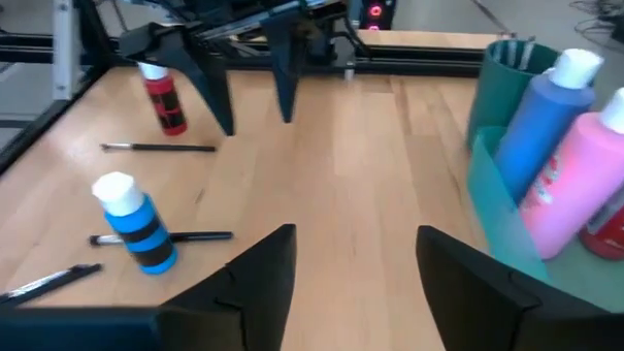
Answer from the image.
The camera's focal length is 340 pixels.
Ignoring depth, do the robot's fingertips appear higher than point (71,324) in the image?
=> yes
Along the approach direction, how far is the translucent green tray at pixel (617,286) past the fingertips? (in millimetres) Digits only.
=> 154
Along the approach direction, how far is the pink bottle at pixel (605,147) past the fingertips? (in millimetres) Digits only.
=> 126
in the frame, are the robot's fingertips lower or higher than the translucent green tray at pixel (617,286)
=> higher
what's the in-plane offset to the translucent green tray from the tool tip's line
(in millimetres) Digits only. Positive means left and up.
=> -251, -139
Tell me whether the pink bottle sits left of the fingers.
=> no
